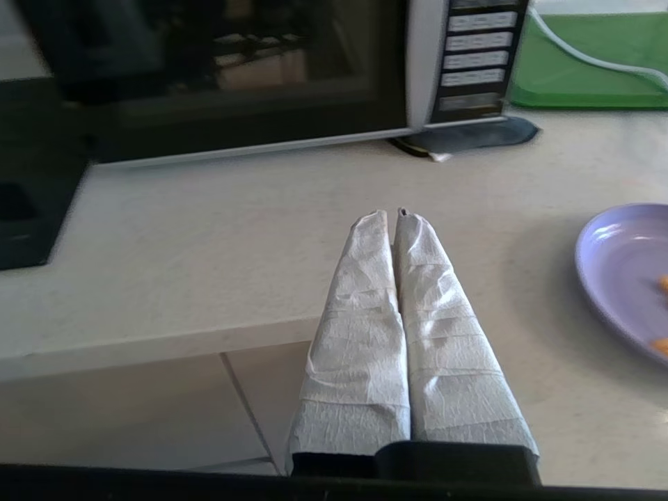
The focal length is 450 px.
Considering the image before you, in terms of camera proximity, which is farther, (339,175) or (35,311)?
(339,175)

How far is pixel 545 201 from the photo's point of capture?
0.48 meters

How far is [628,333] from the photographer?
0.34 m

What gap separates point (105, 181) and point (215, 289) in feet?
0.80

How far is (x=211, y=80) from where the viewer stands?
1.515 ft

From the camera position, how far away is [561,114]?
596mm

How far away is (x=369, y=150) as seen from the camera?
567 millimetres

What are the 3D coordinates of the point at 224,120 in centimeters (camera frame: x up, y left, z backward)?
(14.2, 12.0, -49.3)

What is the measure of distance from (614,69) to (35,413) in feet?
2.72

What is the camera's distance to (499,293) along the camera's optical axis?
1.327 ft

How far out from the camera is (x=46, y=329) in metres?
0.41

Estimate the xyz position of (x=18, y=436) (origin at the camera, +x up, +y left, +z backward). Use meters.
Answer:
(-0.187, 0.317, -0.453)

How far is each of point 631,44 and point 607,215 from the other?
41.9 centimetres

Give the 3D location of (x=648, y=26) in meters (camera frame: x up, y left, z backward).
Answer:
(0.361, -0.507, -0.704)

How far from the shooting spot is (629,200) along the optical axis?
0.48m

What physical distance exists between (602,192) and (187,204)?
1.530ft

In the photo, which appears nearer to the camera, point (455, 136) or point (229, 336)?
point (229, 336)

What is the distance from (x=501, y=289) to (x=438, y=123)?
225mm

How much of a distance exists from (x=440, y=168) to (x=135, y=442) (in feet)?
1.55

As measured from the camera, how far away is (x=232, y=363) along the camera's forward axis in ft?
1.38
